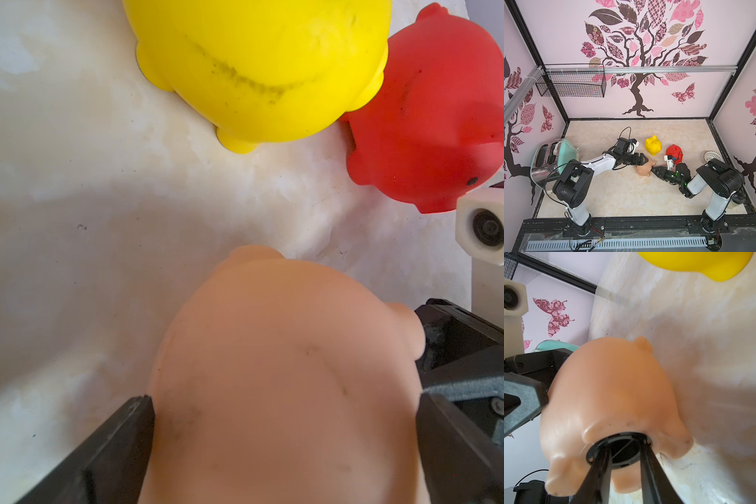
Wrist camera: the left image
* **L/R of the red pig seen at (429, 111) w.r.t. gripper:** Right.
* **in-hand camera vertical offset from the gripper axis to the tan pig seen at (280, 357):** 2 cm up.
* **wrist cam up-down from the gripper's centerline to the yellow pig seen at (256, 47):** 9 cm up.
